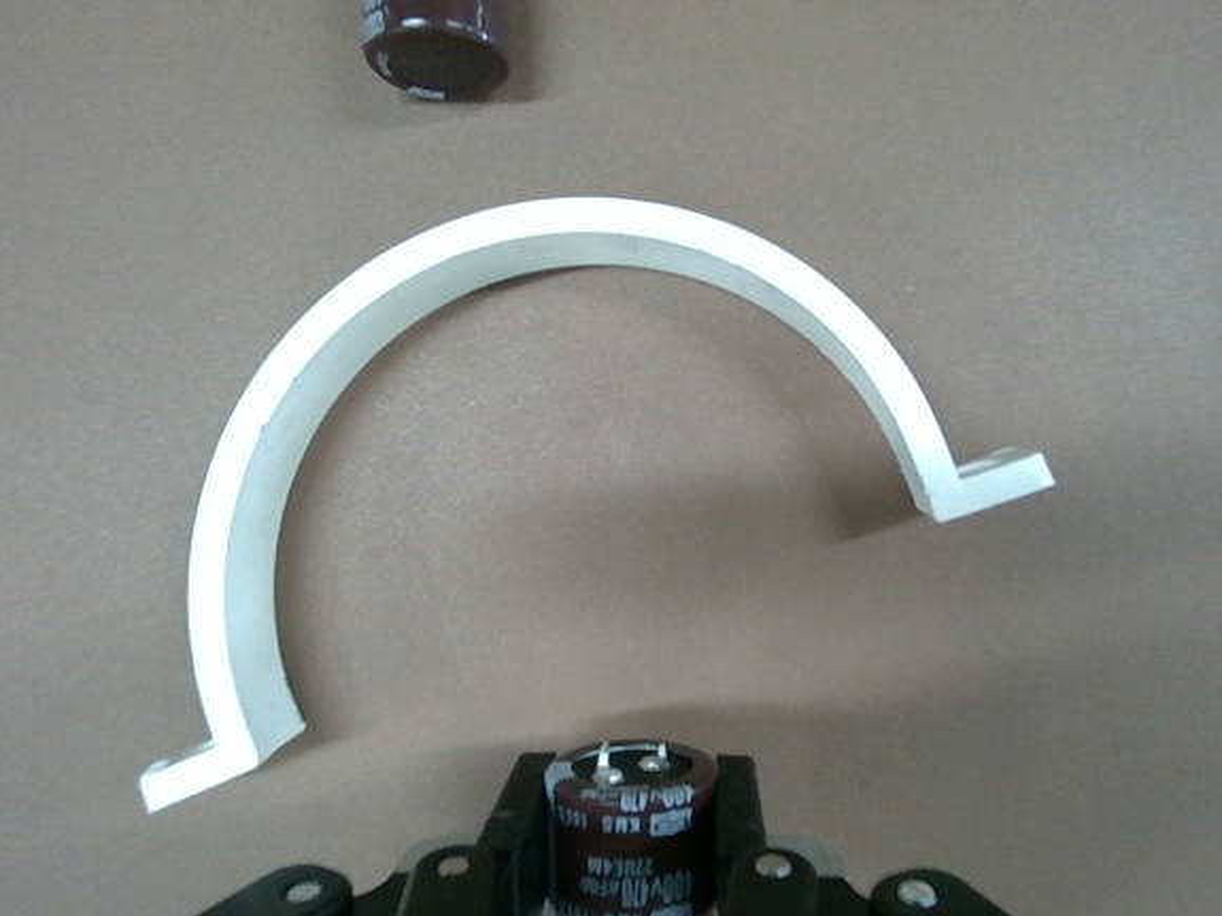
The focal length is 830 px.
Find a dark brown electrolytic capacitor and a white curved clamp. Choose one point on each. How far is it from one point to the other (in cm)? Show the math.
Dark brown electrolytic capacitor: pixel (434, 47), depth ≈ 16.5 cm
White curved clamp: pixel (481, 249), depth ≈ 16.5 cm
Gap across the image ≈ 4.2 cm
Depth gap = 16.5 - 16.5 = 0.0 cm
Total distance = √(gap across the image² + depth gap²) = √(4.2² + 0.0²) = 4.2 cm
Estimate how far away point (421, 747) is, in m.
0.192
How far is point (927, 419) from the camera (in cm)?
16.6
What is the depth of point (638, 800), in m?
0.131
